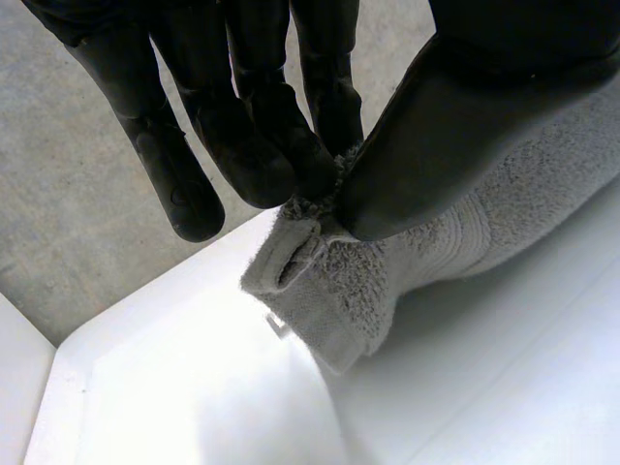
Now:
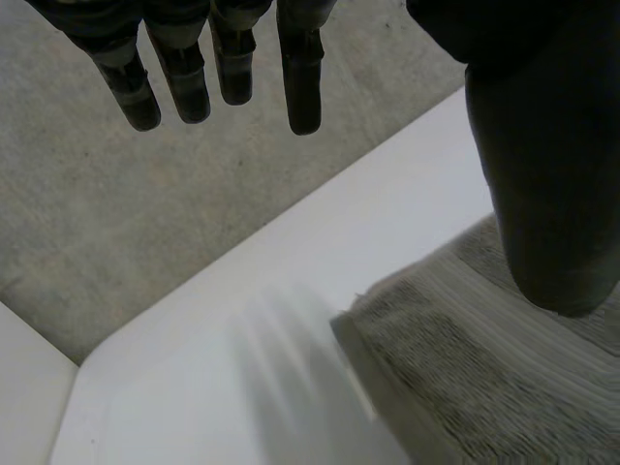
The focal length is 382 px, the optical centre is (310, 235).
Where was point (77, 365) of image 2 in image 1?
[55, 347]
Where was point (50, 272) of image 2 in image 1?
[39, 262]
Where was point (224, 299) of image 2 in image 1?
[193, 286]
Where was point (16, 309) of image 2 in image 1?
[4, 293]
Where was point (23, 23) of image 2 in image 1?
[40, 55]
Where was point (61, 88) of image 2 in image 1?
[65, 107]
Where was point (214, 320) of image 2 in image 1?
[185, 301]
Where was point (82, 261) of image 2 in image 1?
[68, 253]
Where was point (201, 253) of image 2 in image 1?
[173, 252]
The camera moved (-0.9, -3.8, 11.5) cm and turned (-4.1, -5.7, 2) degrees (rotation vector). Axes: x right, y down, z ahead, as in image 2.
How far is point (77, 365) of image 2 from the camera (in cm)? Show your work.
Match in image 1: (55, 347)
Lens distortion: small
Without the rotation = (55, 347) rotated by (4.1, 5.7, -2) degrees = (114, 320)
Parallax in y = 320 − 365 = -45 px
Pixels from centre = 320 − 235 = 85 px
Depth = (focal length × move down − pixels from centre × move ahead) ÷ parallax = (382 × (-3.8) − 85 × 11.5) ÷ (-45) = (-1451.6 − 977.5) ÷ (-45) = -2429.1 ÷ (-45) = 54.0 cm
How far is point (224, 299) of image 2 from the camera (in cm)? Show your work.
Match in image 1: (193, 286)
Lens distortion: small
Without the rotation = (193, 286) rotated by (4.1, 5.7, -2) degrees = (235, 261)
Parallax in y = 261 − 299 = -38 px
Pixels from centre = 261 − 235 = 26 px
Depth = (focal length × move down − pixels from centre × move ahead) ÷ parallax = (382 × (-3.8) − 26 × 11.5) ÷ (-38) = (-1451.6 − 299) ÷ (-38) = -1750.6 ÷ (-38) = 46.1 cm
